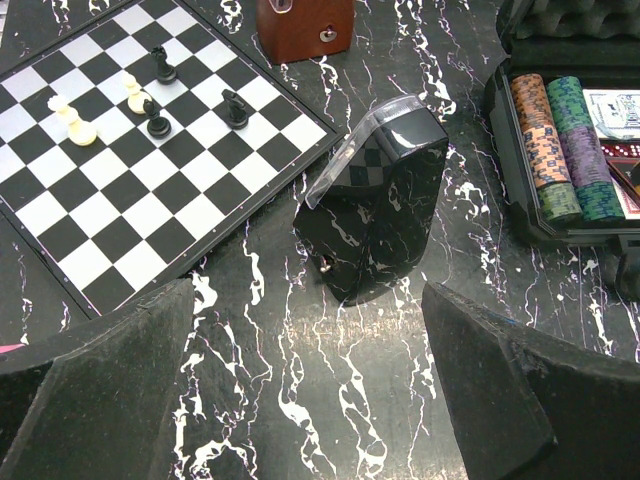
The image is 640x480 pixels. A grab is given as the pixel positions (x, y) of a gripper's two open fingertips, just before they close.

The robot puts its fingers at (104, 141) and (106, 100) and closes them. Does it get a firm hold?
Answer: No

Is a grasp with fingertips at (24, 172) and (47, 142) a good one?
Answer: No

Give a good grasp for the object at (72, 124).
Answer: [[58, 134], [93, 113]]

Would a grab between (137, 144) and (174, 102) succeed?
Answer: Yes

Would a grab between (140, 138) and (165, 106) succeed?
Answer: Yes

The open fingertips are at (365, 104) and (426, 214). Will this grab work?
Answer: Yes

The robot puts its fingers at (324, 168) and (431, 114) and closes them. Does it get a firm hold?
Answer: Yes

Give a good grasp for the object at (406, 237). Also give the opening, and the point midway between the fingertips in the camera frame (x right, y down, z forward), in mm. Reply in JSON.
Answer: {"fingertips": [[335, 113], [436, 209]], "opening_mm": 89, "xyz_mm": [45, -52, 243]}

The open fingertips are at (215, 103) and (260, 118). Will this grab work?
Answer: Yes

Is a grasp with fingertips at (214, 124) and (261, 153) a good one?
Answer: No

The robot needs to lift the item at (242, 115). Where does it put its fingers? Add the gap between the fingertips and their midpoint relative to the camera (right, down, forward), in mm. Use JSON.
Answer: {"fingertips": [[214, 99], [257, 130]], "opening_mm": 61, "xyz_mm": [-81, -135, 411]}

